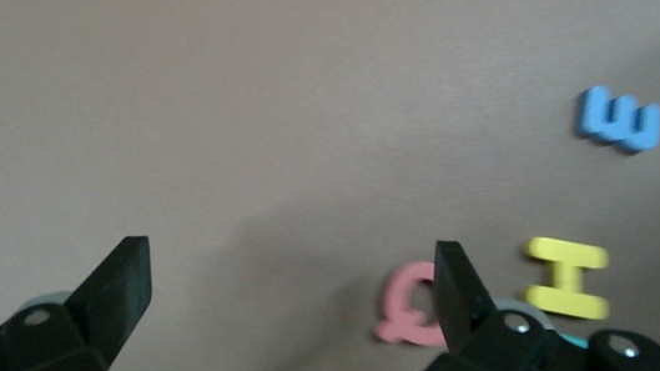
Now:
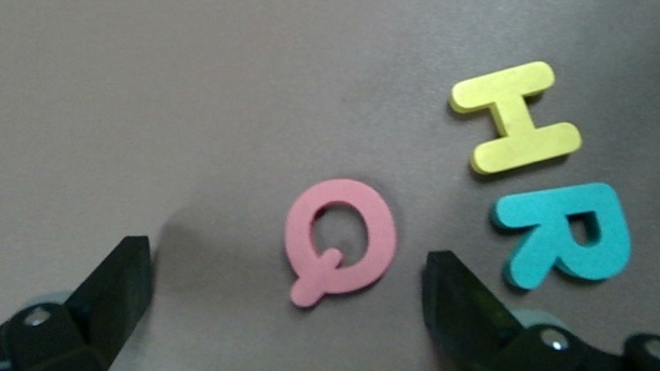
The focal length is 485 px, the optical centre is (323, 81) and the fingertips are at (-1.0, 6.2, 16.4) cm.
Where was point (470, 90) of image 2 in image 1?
[546, 247]
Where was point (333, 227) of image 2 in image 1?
[423, 297]
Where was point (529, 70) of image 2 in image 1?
[592, 252]
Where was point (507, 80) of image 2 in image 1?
[574, 252]
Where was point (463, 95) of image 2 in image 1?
[539, 248]
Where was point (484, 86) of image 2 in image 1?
[556, 249]
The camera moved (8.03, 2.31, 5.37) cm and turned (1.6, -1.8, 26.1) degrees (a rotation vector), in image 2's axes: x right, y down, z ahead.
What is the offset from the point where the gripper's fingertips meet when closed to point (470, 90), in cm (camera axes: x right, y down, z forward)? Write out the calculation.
In image 1: (546, 247)
Lens distortion: small
Corrected for the turn = (546, 247) rotated by (-1.6, 1.8, -26.1) degrees = (621, 143)
Parallax in x = 621 − 470 = 151 px
Pixels from centre = 621 − 323 = 298 px
Depth = (focal length × move right − pixels from centre × move ahead) ÷ parallax = (485 × 8.03 − 298 × 5.37) ÷ 151 = (3894.55 − 1600.26) ÷ 151 = 2294.29 ÷ 151 = 15.2 cm
Right of the camera = (x − centre x) × depth ÷ focal length = (470 − 323) × 15.2 ÷ 485 = 4.6 cm
Down from the camera = (y − centre y) × depth ÷ focal length = (90 − 81) × 15.2 ÷ 485 = 0.3 cm
From the fingertips = (right, down, depth) − fingertips = (4.6, 0.3, 15.2) − (-1.0, 6.2, 16.4) = (5.6, -5.9, -1.2) cm
Would the fingertips close on that exact spot? no
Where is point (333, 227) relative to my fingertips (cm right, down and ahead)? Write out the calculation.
In image 1: (423, 297)
Lens distortion: small
Corrected for the turn = (423, 297) rotated by (-1.6, 1.8, -26.1) degrees = (530, 244)
Parallax in x = 530 − 333 = 197 px
Pixels from centre = 530 − 323 = 207 px
Depth = (focal length × move right − pixels from centre × move ahead) ÷ parallax = (485 × 8.03 − 207 × 5.37) ÷ 197 = (3894.55 − 1111.59) ÷ 197 = 2782.96 ÷ 197 = 14.1 cm
Right of the camera = (x − centre x) × depth ÷ focal length = (333 − 323) × 14.1 ÷ 485 = 0.3 cm
Down from the camera = (y − centre y) × depth ÷ focal length = (227 − 81) × 14.1 ÷ 485 = 4.2 cm
From the fingertips = (right, down, depth) − fingertips = (0.3, 4.2, 14.1) − (-1.0, 6.2, 16.4) = (1.3, -2.0, -2.3) cm
Would the fingertips close on that exact spot? no
